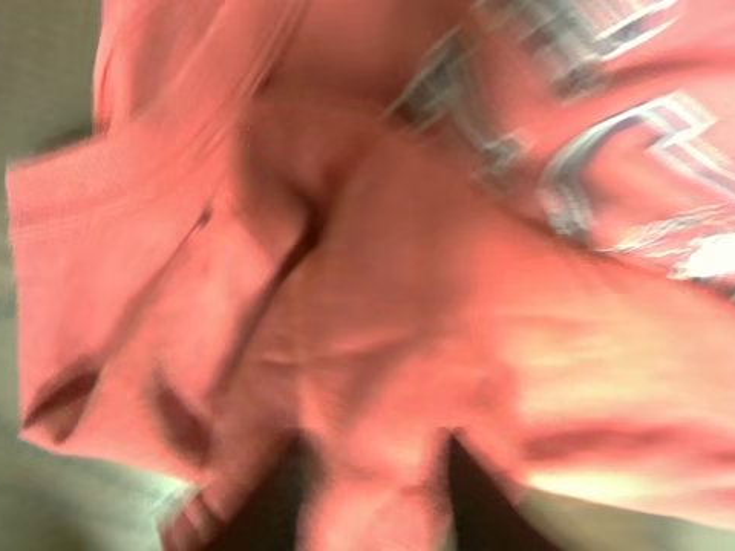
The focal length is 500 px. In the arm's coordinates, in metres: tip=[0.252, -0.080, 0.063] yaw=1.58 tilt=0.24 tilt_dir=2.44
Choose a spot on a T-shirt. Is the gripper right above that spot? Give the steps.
T-shirt: at (480, 224)
Spot straight below the gripper: (340, 330)
Offset right in the image ≈ 0.044 m
Offset up in the image ≈ 0.033 m
Image right, in the arm's axes = (cos(yaw), sin(yaw)) = (cos(1.58), sin(1.58)) = (-0.009, 1.000)
Image up, in the arm's axes = (-sin(yaw), cos(yaw)) = (-1.000, -0.009)
Move = offset right · image right + offset up · image up = 0.044 · (-0.009, 1.000) + 0.033 · (-1.000, -0.009) = (-0.033, 0.044) m
Target = tip + move = (0.252, -0.080) + (-0.033, 0.044) = (0.219, -0.036) m
Distance to move = √((-0.033)² + 0.044²) = 0.055 m
Lined up (within 0.02 m)? 0.055 ≥ 0.02, so no
